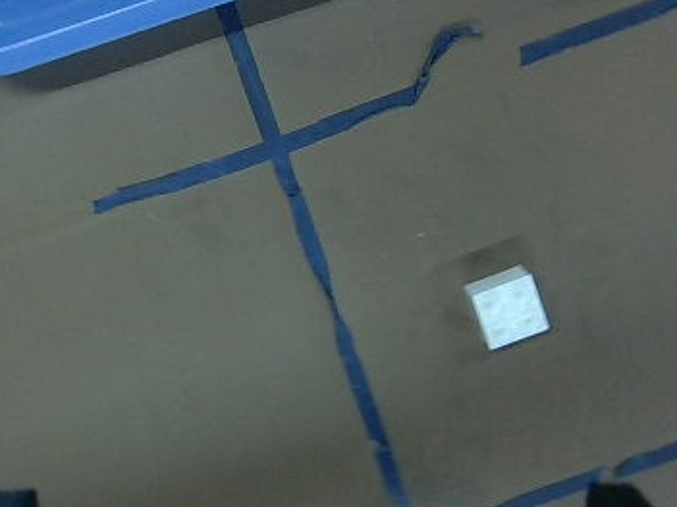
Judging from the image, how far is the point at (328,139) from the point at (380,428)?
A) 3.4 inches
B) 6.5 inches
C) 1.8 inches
B
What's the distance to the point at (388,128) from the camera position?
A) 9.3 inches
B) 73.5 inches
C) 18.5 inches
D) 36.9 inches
C
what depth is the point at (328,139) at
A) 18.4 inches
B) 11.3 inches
A
